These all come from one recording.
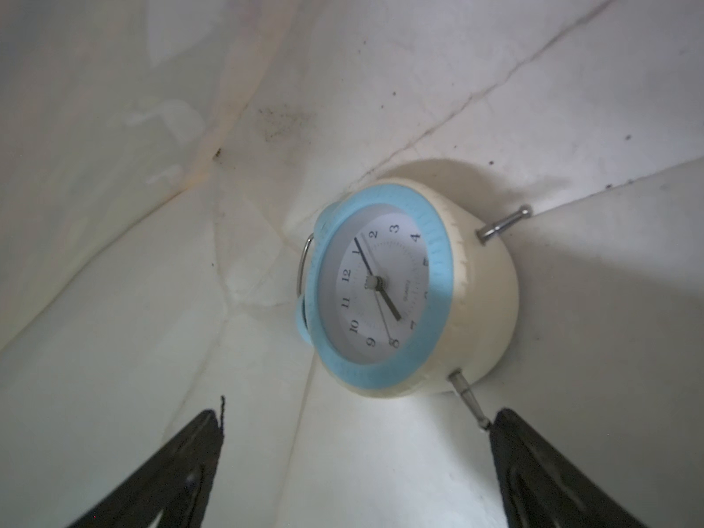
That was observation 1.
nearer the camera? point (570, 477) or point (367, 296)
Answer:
point (570, 477)
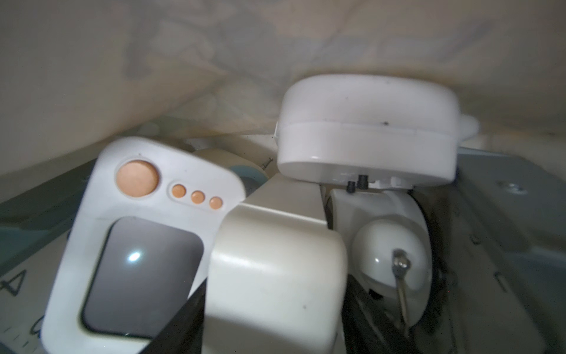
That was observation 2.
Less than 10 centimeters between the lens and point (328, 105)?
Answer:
yes
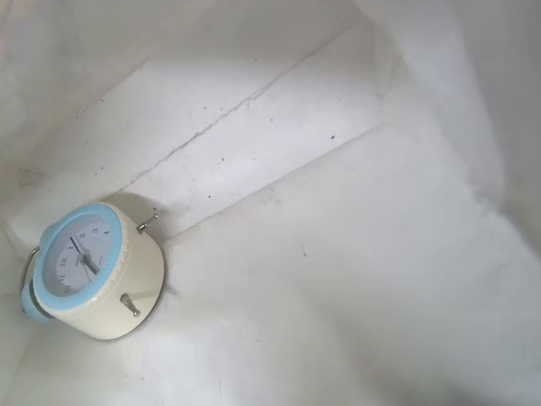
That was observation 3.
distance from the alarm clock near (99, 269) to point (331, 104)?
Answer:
18.3 centimeters
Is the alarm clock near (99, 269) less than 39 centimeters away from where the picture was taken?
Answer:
yes
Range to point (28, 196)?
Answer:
27.0 centimeters
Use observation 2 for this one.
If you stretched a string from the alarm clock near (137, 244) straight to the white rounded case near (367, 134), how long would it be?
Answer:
10.5 centimeters
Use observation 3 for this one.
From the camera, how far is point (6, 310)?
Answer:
23.8 centimeters
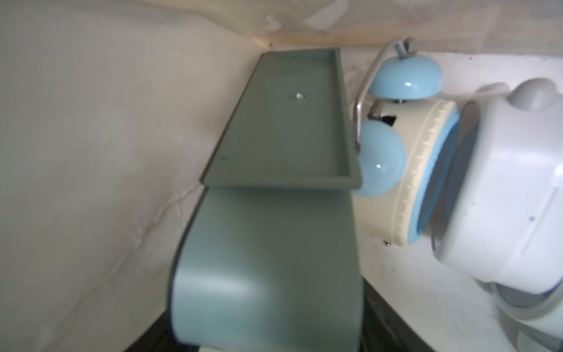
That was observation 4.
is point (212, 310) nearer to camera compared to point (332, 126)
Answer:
yes
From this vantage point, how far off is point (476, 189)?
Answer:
7.9 centimeters
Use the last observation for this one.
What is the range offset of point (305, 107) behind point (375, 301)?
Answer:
2.4 centimeters
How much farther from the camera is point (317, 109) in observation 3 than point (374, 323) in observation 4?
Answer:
20.9 centimeters
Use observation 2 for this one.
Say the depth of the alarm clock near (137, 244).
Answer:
8.7 centimeters
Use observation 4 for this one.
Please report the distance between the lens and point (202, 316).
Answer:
5.8 centimeters
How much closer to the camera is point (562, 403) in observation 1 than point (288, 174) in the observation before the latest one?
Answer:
17.2 centimeters
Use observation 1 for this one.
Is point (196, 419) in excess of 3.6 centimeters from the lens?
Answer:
yes
